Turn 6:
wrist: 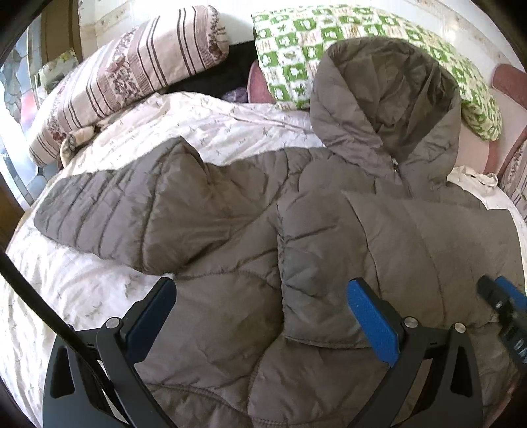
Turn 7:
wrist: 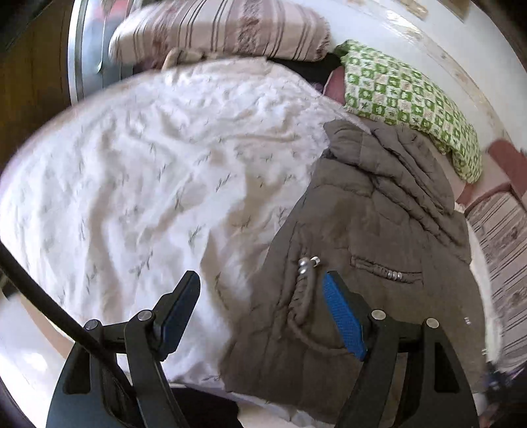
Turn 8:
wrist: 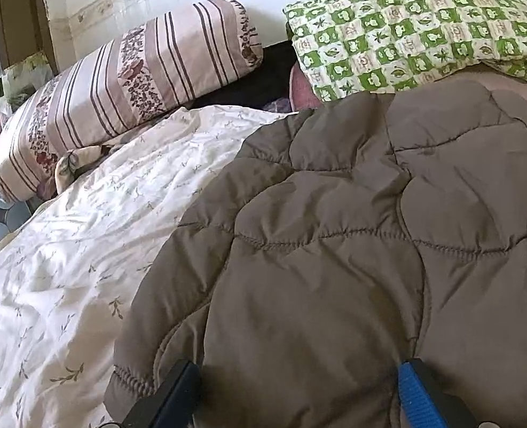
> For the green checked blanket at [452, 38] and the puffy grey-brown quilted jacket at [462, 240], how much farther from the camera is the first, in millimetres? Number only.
329
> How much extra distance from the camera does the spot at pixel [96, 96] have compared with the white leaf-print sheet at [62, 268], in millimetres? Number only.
303
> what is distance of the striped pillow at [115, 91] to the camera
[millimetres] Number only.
642
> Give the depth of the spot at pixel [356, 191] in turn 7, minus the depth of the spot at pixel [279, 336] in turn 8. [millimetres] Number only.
153
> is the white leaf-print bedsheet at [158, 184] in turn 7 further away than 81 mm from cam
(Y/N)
Y
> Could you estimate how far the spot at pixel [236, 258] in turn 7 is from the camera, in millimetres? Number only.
163
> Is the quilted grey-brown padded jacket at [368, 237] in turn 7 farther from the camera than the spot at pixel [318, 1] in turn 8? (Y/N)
N
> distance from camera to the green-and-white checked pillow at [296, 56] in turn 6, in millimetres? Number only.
289
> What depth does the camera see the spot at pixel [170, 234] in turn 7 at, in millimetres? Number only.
165
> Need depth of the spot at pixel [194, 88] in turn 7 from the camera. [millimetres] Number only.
389
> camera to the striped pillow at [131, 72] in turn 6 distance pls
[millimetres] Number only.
312
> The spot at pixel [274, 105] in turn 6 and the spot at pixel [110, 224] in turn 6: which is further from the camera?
spot at pixel [274, 105] in turn 6
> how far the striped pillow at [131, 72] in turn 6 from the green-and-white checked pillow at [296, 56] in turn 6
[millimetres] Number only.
383
